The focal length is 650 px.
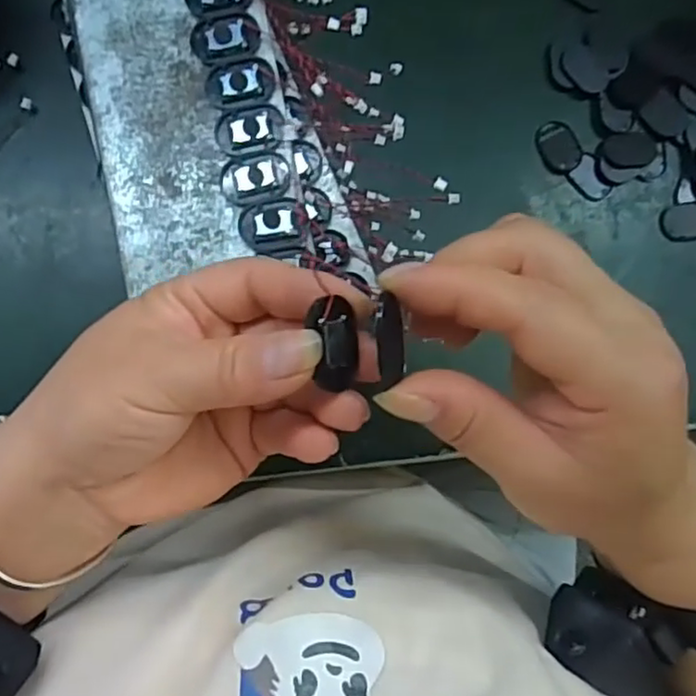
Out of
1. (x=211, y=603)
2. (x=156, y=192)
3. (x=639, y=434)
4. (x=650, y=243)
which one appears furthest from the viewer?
(x=650, y=243)

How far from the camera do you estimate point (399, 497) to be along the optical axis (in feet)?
1.14

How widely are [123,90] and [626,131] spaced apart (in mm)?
261

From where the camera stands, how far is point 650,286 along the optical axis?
0.36 m

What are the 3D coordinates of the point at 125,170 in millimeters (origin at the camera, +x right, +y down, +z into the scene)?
(-93, -73, 266)

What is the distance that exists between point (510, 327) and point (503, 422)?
0.03m

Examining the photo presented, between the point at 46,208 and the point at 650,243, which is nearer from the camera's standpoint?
the point at 46,208

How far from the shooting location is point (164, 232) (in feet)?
0.87

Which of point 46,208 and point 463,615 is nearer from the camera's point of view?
point 463,615

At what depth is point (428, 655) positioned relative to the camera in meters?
0.23

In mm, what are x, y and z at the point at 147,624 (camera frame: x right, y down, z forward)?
(-68, 94, 212)

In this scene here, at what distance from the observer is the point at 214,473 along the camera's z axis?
23.1 centimetres

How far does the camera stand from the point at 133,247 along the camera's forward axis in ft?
0.87

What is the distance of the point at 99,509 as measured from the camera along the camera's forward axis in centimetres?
21.0

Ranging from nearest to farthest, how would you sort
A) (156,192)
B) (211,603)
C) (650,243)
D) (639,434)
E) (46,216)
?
1. (639,434)
2. (211,603)
3. (156,192)
4. (46,216)
5. (650,243)

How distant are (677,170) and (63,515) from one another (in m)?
0.35

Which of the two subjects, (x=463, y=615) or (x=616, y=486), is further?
(x=463, y=615)

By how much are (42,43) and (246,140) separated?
0.15m

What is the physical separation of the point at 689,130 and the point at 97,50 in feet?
1.00

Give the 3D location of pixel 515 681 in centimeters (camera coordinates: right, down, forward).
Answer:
(5.5, 11.1, 21.2)

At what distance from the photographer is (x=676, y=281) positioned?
1.208 ft

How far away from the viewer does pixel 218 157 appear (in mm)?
266
